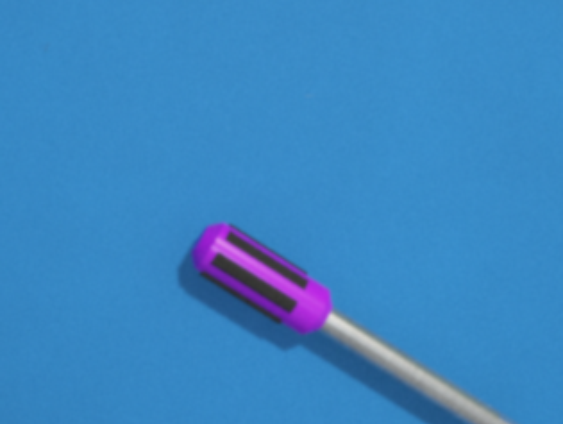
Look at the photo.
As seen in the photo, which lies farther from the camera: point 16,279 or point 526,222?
Point 526,222.
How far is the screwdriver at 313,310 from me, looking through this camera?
238 millimeters.
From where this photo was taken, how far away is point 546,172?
273 millimeters.
